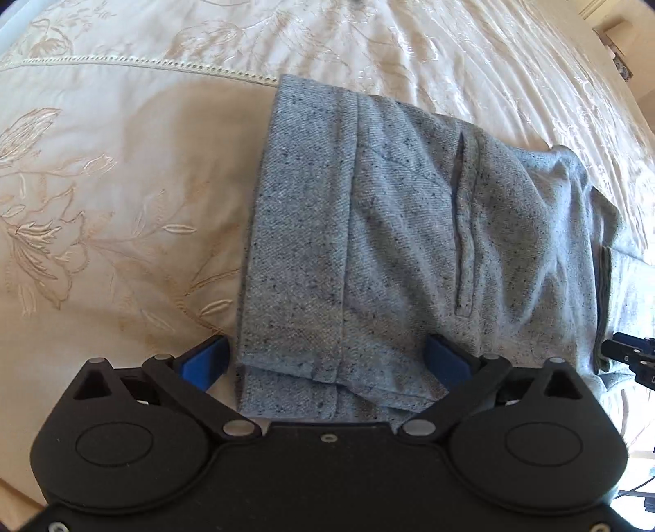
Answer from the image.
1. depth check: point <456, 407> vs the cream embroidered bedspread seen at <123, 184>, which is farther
cream embroidered bedspread seen at <123, 184>
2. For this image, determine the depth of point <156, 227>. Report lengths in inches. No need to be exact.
5
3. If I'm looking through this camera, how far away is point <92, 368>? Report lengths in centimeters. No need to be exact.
7
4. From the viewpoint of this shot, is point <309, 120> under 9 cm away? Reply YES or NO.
NO
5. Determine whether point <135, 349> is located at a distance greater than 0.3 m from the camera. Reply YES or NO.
NO
